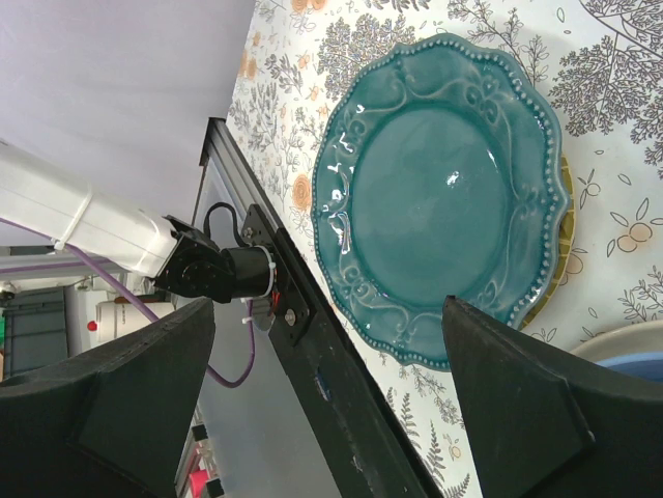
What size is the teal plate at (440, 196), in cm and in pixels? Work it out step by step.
Physical span ≈ 19.2 cm
Opposite edges: (402, 362), (473, 46)
Span in pixels = √((473 - 402)² + (362 - 46)²) = 324 px
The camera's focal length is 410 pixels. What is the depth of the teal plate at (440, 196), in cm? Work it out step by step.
Distance = focal length · physical span / span in pixels = 410 · 19.2 / 324 = 24.3 cm
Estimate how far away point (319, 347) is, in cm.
44.5
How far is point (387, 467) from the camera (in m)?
0.360
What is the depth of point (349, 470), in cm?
40.6
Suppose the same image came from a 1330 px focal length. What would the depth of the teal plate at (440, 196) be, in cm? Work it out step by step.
Distance = focal length · physical span / span in pixels = 1330 · 19.2 / 324 = 78.8 cm
